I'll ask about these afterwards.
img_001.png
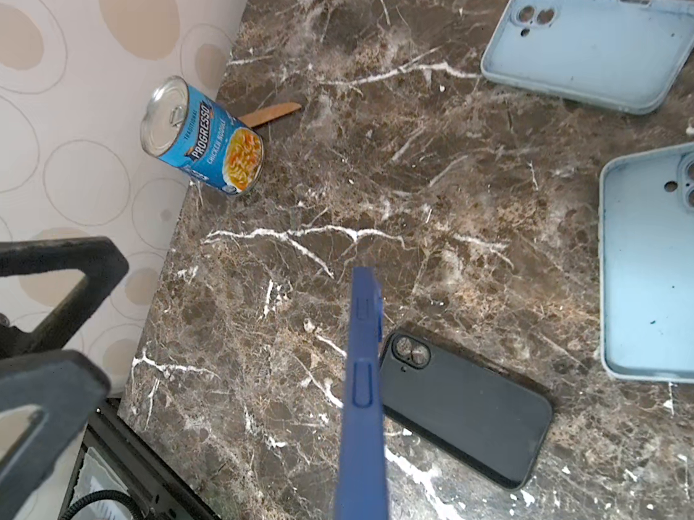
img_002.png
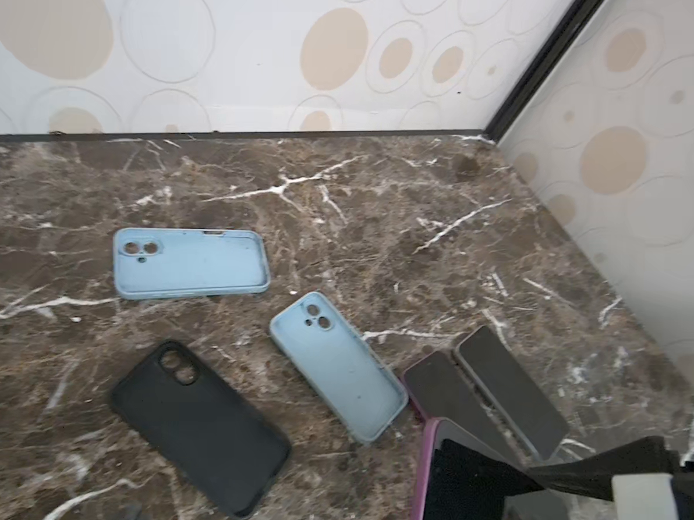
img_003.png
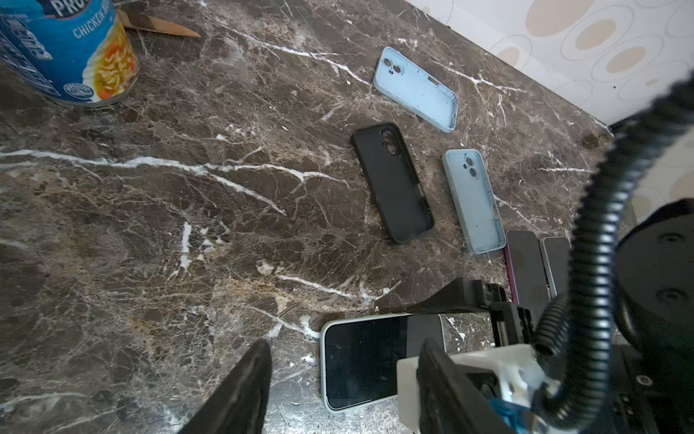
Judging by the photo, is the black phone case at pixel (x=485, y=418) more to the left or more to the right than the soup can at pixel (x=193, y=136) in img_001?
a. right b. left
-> a
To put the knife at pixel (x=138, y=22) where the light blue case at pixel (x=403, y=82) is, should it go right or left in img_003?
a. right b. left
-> a
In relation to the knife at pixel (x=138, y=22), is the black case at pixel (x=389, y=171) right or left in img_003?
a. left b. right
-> b
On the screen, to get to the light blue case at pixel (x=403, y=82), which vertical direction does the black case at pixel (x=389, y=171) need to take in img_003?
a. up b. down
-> a
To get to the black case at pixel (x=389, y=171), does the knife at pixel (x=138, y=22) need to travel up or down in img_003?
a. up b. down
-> b
